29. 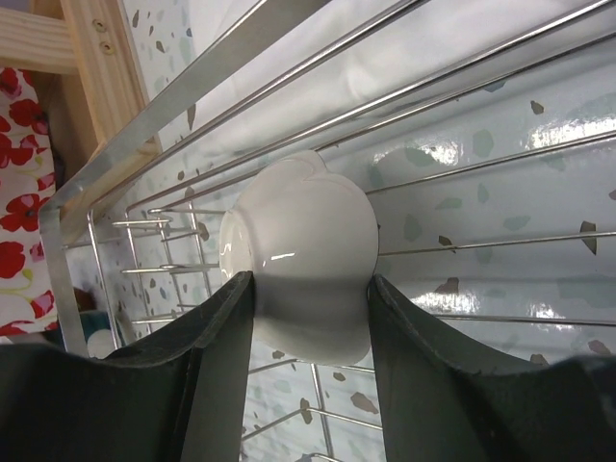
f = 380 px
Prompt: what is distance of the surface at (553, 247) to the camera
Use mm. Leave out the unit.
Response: 151

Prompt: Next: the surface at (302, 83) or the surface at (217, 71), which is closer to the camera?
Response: surface at (217, 71)

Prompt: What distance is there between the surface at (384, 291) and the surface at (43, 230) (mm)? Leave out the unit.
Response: 282

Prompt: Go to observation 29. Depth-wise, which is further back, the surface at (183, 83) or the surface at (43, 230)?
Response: surface at (43, 230)

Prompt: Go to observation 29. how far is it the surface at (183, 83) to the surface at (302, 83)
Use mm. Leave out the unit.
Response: 96

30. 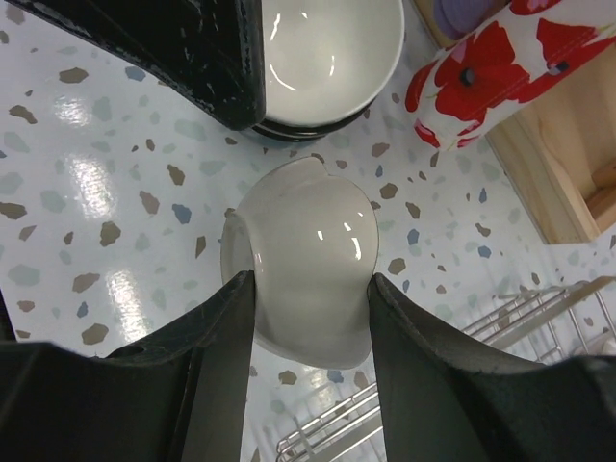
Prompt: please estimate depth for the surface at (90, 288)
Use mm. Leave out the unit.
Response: 287

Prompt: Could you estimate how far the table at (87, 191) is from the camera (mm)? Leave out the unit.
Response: 291

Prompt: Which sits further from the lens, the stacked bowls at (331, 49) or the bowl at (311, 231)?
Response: stacked bowls

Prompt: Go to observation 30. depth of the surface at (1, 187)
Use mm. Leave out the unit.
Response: 277

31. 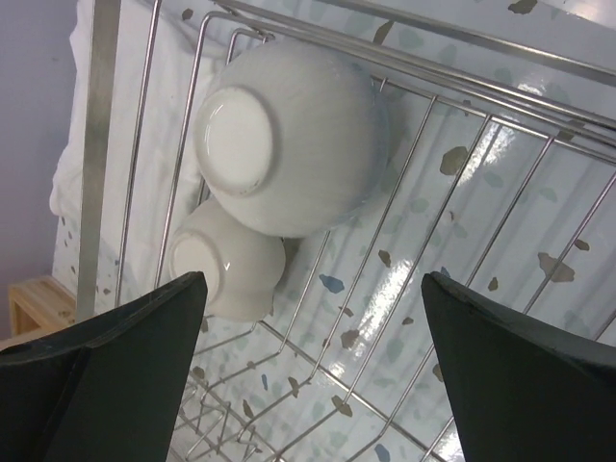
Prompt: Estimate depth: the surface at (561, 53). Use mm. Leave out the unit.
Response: 184

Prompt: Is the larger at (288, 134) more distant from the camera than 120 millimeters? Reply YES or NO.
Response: YES

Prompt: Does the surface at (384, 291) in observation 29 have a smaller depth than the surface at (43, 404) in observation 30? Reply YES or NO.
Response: NO

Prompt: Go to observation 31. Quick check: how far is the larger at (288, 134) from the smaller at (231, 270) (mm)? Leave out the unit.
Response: 107

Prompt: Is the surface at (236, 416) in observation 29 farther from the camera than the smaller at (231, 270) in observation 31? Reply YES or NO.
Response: NO

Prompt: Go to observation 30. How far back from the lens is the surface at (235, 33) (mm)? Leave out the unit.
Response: 82

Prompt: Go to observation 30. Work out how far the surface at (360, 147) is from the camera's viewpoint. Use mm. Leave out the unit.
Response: 354

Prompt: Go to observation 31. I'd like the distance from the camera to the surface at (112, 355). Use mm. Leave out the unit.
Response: 85

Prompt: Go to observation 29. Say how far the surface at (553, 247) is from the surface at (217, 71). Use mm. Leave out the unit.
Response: 141

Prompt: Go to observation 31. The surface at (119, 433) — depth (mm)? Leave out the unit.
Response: 88

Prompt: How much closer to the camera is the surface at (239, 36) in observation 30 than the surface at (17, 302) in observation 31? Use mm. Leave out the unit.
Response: 422

